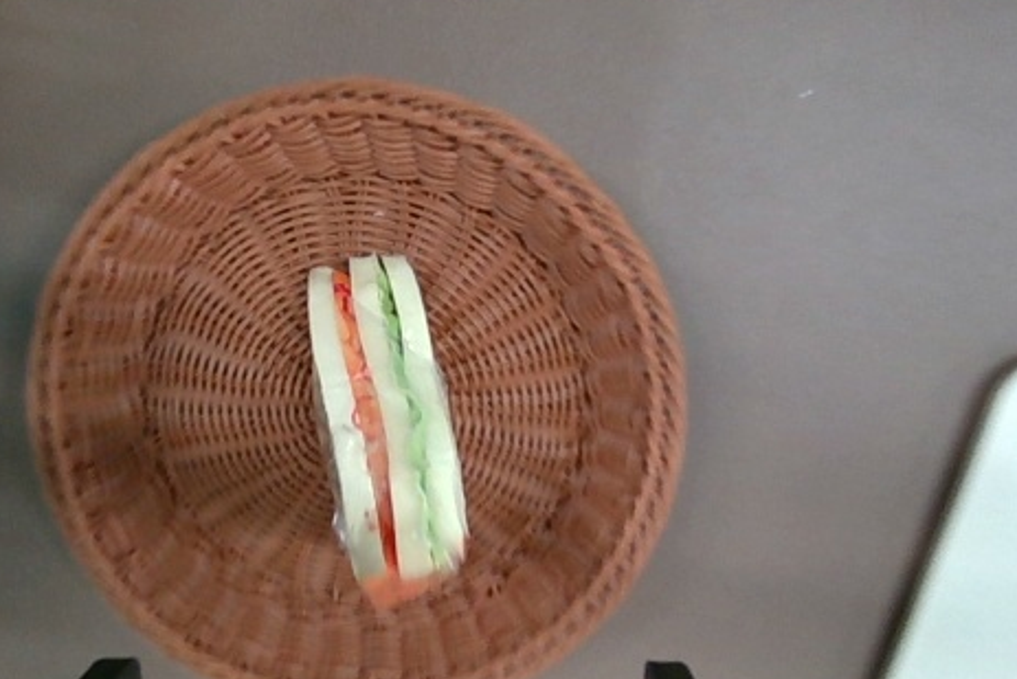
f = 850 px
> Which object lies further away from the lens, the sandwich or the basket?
The basket.
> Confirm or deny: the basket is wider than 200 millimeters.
yep
